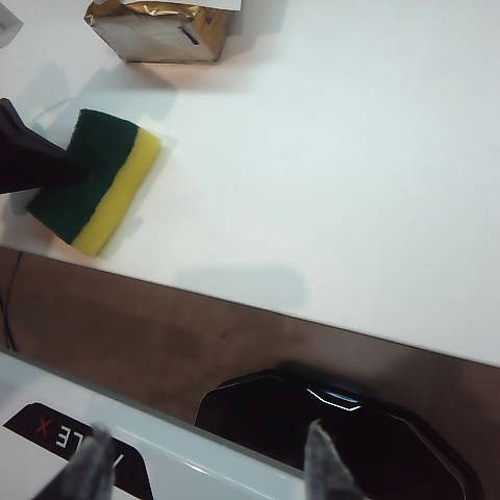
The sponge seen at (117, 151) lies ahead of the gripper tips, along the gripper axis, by 0.276 m.
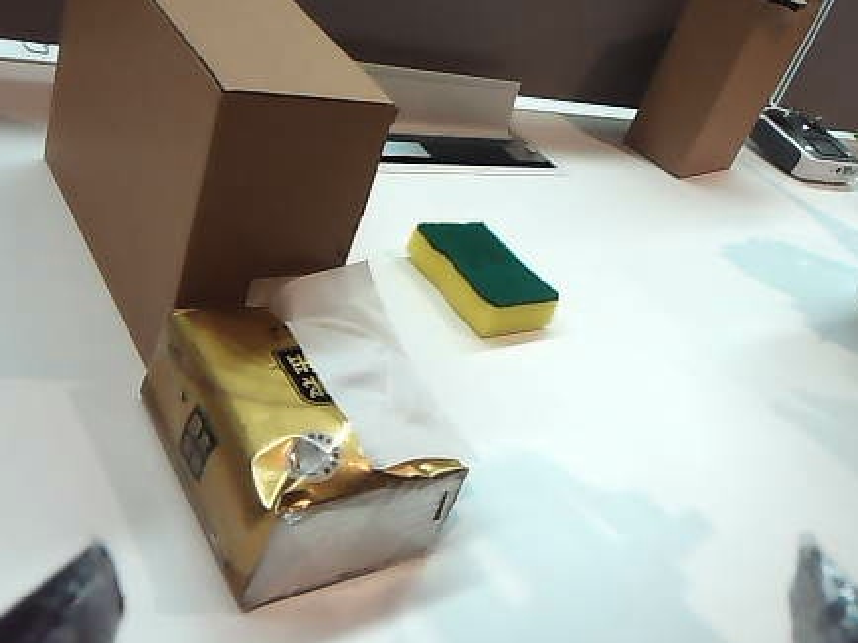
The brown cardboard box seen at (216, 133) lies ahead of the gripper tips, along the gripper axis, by 0.305 m.
